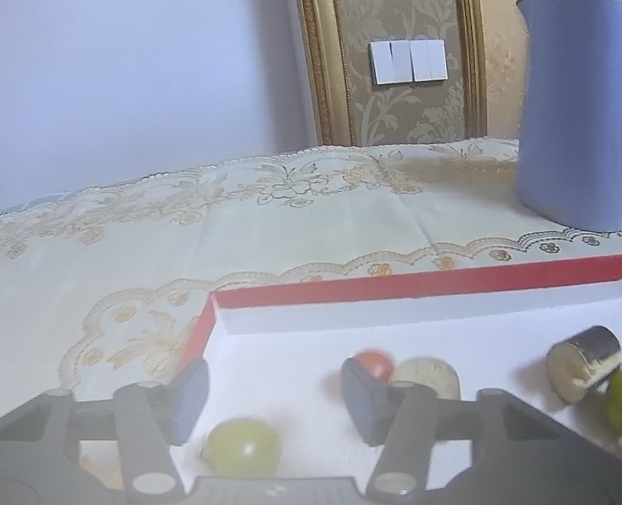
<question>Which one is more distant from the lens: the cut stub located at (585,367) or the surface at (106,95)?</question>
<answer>The surface at (106,95)</answer>
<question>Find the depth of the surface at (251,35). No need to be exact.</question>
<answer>75 centimeters</answer>
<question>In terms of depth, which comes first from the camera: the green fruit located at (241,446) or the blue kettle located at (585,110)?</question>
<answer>The green fruit</answer>
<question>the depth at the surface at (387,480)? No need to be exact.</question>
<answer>6 centimeters</answer>
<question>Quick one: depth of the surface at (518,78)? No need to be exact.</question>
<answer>86 centimeters</answer>
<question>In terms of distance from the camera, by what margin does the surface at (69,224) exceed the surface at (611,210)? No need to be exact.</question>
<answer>15 centimeters</answer>
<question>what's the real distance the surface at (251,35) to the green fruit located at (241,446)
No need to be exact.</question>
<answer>80 centimeters</answer>
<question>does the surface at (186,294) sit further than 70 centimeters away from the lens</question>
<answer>No</answer>
